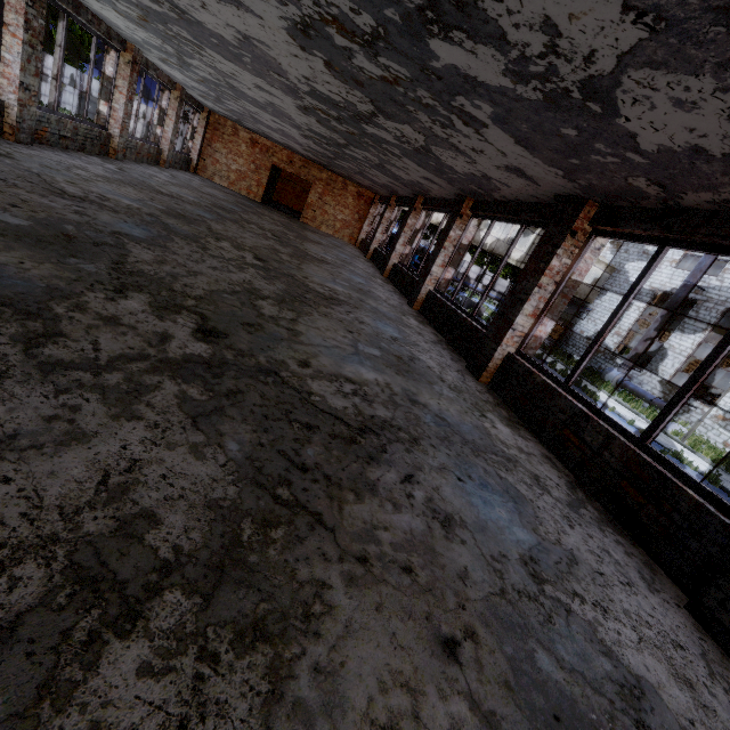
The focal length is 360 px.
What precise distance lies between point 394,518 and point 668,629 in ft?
7.12

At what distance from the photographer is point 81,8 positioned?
27.7 feet

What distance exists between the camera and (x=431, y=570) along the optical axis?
2.15 meters

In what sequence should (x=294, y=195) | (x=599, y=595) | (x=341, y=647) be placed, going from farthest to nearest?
(x=294, y=195)
(x=599, y=595)
(x=341, y=647)

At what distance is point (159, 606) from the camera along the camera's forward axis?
1417 millimetres

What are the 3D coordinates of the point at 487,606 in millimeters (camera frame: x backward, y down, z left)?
(-2098, 1386, -705)

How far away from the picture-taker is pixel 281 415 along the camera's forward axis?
2916 millimetres

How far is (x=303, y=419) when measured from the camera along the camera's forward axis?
301 cm

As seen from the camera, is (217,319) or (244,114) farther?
(244,114)

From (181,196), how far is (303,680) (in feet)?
40.4

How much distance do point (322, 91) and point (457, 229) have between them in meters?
4.77

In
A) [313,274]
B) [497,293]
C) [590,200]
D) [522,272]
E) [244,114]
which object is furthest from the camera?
[497,293]

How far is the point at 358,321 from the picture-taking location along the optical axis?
6621 millimetres

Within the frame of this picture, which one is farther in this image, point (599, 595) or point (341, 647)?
point (599, 595)

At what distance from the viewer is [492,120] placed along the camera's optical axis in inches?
169

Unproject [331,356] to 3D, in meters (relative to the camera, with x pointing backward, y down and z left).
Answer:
(-4.51, -0.11, 0.42)

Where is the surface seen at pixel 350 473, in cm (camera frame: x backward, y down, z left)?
(-264, 79, 10)

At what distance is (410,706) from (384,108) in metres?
6.84

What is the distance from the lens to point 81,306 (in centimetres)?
310

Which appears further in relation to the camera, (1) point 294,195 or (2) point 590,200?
(1) point 294,195

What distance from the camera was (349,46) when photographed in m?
4.14

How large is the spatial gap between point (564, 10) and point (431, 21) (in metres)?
1.17

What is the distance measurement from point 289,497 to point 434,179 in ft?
30.6
